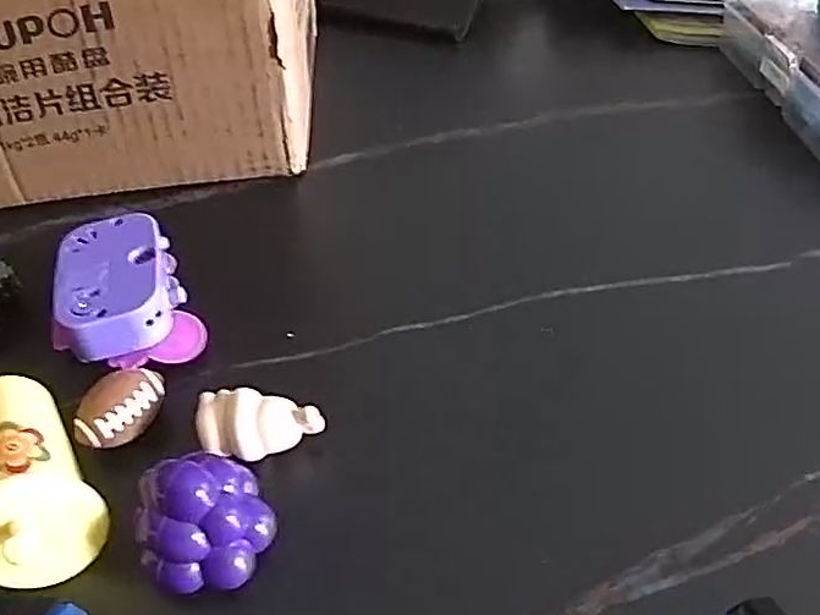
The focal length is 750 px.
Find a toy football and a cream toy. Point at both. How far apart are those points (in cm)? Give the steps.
Toy football: pixel (119, 407), depth ≈ 21.6 cm
Cream toy: pixel (253, 424), depth ≈ 21.1 cm
Offset across the image ≈ 4.3 cm
Depth offset = 21.6 - 21.1 = 0.5 cm
Total distance = sqrt(offset across the image^2 + depth offset^2) = sqrt(4.3^2 + 0.5^2) = 4.3 cm
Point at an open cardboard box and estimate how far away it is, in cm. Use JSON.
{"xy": [58, 58], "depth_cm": 25.2}
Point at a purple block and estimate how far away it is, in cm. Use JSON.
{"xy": [113, 290], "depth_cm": 23.5}
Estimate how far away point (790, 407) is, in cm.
22.9
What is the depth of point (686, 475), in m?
0.215
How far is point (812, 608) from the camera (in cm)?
18.4
